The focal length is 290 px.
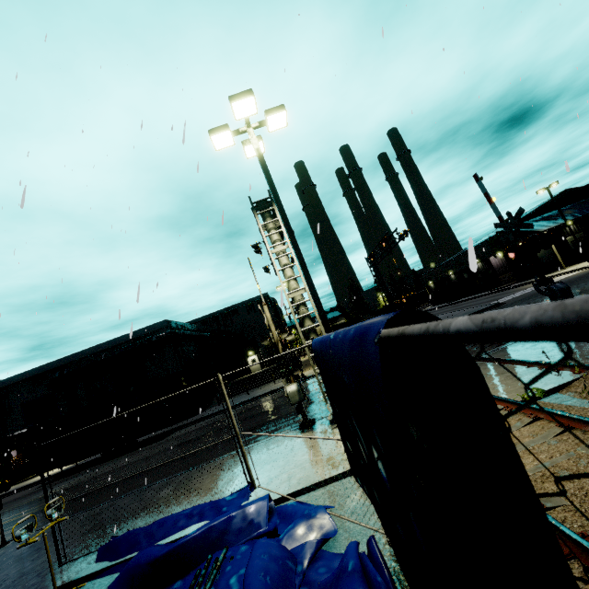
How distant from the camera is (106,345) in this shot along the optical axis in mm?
31703

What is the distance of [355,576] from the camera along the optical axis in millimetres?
3436

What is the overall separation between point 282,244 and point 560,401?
9136mm

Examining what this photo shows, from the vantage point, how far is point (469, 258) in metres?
1.32

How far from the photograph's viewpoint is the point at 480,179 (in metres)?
13.5

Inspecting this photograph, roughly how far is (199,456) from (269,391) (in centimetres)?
1302

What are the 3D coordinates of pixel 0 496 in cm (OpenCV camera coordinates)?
(-2597, 1785, 2602)

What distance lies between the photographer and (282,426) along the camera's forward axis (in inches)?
552

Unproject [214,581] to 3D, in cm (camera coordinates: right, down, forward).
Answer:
(-128, 462, 475)

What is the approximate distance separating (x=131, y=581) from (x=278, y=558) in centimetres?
323

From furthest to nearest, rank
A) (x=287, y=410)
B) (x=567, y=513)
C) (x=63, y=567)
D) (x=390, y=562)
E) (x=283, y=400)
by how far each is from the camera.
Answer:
(x=283, y=400), (x=287, y=410), (x=63, y=567), (x=390, y=562), (x=567, y=513)

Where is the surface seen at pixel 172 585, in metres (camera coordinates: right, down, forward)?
(-2.15, 5.14, 5.20)

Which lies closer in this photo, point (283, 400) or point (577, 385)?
point (577, 385)

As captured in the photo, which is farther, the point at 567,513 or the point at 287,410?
the point at 287,410

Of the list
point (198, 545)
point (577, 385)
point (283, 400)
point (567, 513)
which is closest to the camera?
point (567, 513)

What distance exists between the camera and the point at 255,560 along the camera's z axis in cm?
427

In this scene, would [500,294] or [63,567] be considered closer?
[63,567]

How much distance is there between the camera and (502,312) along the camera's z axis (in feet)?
1.16

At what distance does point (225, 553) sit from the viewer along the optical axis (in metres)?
5.14

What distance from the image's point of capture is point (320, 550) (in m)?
4.72

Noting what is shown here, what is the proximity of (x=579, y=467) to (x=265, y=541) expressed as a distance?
192 inches

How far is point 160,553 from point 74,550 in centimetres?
504

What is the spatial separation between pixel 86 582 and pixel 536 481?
30.3 ft
